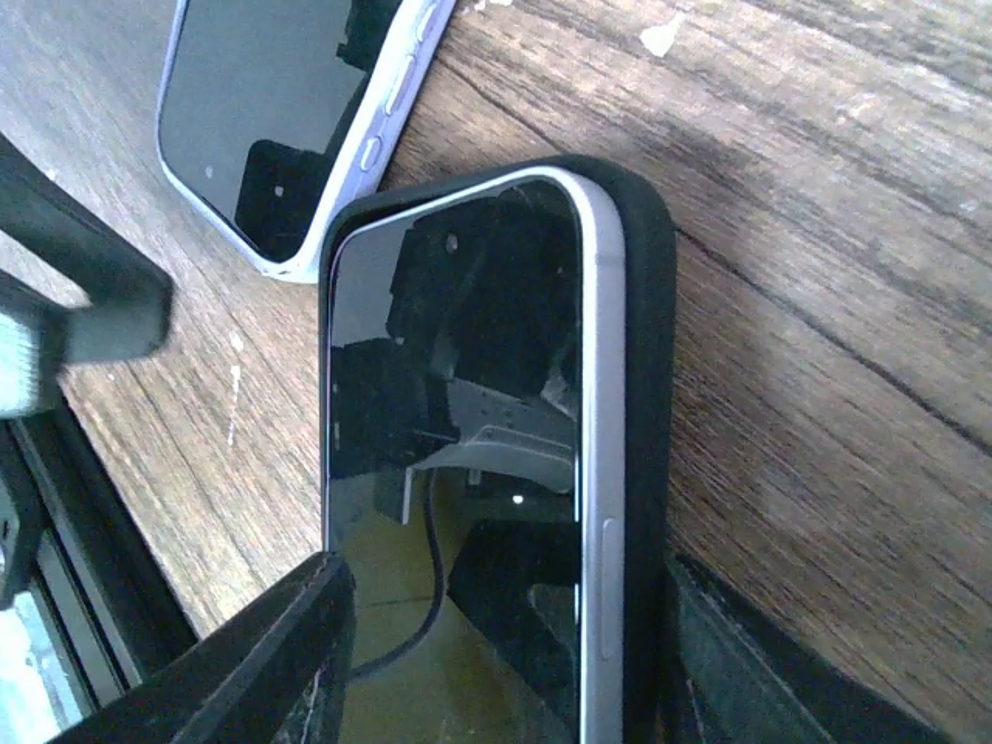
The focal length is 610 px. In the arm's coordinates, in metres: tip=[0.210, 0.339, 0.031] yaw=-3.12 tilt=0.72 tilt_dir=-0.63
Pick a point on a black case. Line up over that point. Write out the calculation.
Black case: pixel (648, 231)
Going straight down, the gripper lands at: (502, 590)
Offset right in the image ≈ 0.024 m
Offset up in the image ≈ 0.052 m
Image right, in the arm's axes = (cos(yaw), sin(yaw)) = (cos(-3.12), sin(-3.12)) = (-1.000, -0.022)
Image up, in the arm's axes = (-sin(yaw), cos(yaw)) = (0.022, -1.000)
Move = offset right × image right + offset up × image up = 0.024 × (-1.000, -0.022) + 0.052 × (0.022, -1.000) = (-0.023, -0.053) m
New position = tip + move = (0.210, 0.339) + (-0.023, -0.053) = (0.187, 0.286) m
Length of the move = √((-0.023)² + (-0.053)²) = 0.058 m
Lined up to begin with (within 0.02 m)? 0.058 ≥ 0.02, so no
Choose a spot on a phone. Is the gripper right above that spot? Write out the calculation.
Phone: pixel (287, 96)
Going straight down, the gripper lands at: (502, 590)
Offset right in the image ≈ -0.057 m
Offset up in the image ≈ 0.091 m
Image right, in the arm's axes = (cos(yaw), sin(yaw)) = (cos(-3.12), sin(-3.12)) = (-1.000, -0.022)
Image up, in the arm's axes = (-sin(yaw), cos(yaw)) = (0.022, -1.000)
Move = offset right × image right + offset up × image up = -0.057 × (-1.000, -0.022) + 0.091 × (0.022, -1.000) = (0.059, -0.090) m
New position = tip + move = (0.210, 0.339) + (0.059, -0.090) = (0.269, 0.249) m
Length of the move = √(0.059² + (-0.090)²) = 0.108 m
Lined up (within 0.02 m)? 0.108 ≥ 0.02, so no
